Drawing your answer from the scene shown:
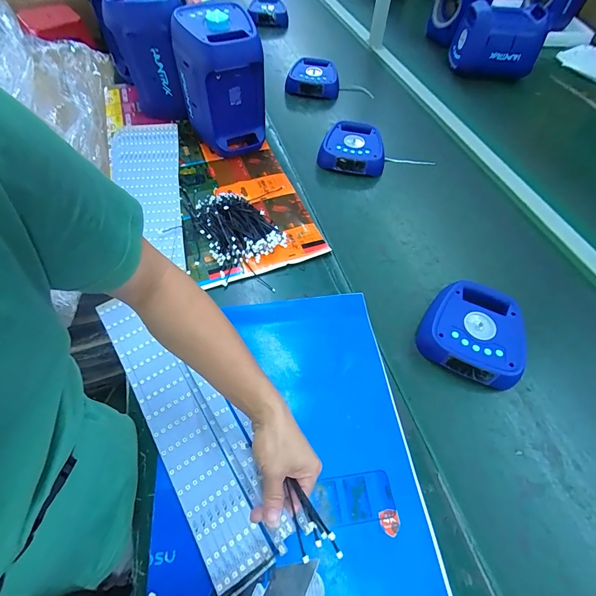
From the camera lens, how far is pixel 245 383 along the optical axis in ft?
1.226

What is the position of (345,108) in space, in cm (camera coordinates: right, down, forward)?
(13.7, -55.0, 95.4)

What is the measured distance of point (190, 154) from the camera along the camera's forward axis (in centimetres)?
78.4

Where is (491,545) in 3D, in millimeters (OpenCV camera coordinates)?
(240, 308, 410)

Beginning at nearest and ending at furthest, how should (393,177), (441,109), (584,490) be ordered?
1. (584,490)
2. (393,177)
3. (441,109)

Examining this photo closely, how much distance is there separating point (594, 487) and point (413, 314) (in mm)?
333

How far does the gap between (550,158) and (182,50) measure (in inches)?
43.04

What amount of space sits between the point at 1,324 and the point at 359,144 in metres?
0.767

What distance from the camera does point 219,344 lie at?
37.2cm

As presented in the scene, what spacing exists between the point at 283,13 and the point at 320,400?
1.215 meters

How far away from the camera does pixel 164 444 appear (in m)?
0.454

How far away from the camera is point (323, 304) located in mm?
574

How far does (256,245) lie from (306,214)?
14.6cm

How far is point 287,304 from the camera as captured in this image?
1.880 feet

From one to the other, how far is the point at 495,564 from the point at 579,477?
0.176 m

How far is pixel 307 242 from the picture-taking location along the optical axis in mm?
657

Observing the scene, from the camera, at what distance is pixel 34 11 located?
1472 mm

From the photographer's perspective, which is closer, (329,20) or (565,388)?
(565,388)

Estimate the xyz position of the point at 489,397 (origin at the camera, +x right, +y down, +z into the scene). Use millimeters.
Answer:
(300, 156, 516)

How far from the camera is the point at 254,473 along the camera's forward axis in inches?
15.67

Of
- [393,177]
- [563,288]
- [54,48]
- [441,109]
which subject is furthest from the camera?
[54,48]

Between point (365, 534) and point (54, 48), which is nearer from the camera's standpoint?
point (365, 534)

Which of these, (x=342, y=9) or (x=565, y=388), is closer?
(x=565, y=388)
